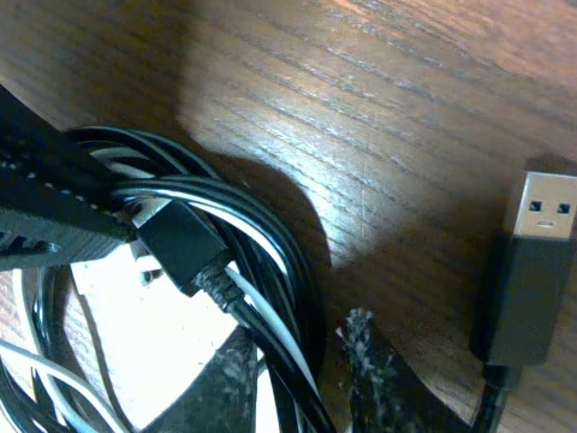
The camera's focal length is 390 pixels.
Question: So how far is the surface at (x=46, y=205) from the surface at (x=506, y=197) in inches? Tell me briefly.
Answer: They're about 3.7 inches apart.

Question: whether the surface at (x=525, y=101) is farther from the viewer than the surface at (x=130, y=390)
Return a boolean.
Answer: False

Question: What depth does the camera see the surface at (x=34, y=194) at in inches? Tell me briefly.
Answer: Looks like 3.0 inches.

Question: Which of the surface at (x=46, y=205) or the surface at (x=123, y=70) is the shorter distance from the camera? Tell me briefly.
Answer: Closer: the surface at (x=46, y=205)

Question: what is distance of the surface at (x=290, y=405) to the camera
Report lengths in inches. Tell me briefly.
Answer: The depth is 3.5 inches.

